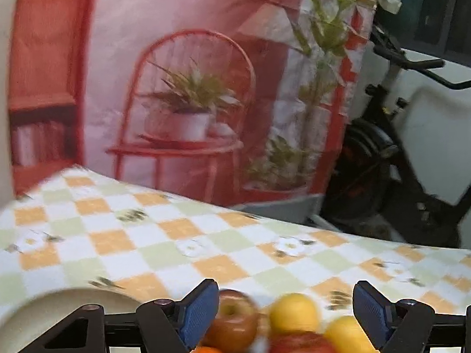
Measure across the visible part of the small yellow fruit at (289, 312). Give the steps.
Physical size ≈ 5.1 cm
Opposite edges: (269, 314), (319, 311)
Size in pixels = sqrt((319 - 269)^2 + (314 - 311)^2) = 50 px
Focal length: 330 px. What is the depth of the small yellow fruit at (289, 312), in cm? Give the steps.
Distance from the camera = focal length * physical size / size in pixels = 330 * 5.1 / 50 = 33.7 cm
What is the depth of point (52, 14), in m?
0.513
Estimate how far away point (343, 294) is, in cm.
42.9
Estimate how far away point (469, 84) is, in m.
1.194
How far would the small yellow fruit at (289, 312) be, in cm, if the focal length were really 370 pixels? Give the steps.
Distance from the camera = focal length * physical size / size in pixels = 370 * 5.1 / 50 = 37.7 cm
